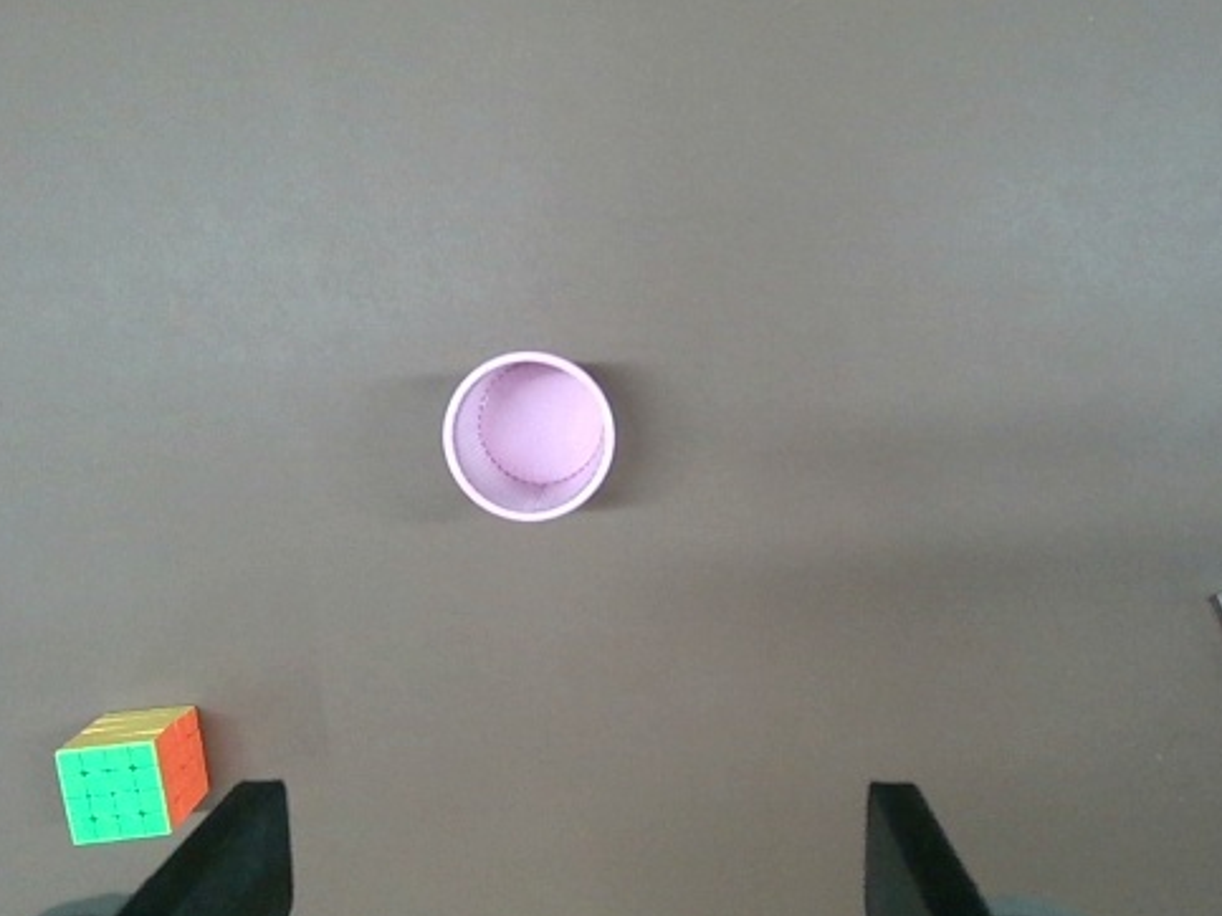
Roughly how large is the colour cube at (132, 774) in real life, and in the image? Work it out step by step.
Real size ≈ 7.9 cm
Edges: (123, 711), (141, 836)
Size in the image = sqrt((141 - 123)^2 + (836 - 711)^2) = 126 px
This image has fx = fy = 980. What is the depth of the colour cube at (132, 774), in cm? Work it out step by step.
Depth = focal length * real size / size in the image = 980 * 7.9 / 126 = 61.4 cm
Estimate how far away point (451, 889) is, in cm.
65.3
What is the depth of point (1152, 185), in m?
0.60
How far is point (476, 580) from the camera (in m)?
0.62
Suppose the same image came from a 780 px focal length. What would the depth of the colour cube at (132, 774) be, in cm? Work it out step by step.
Depth = focal length * real size / size in the image = 780 * 7.9 / 126 = 48.9 cm
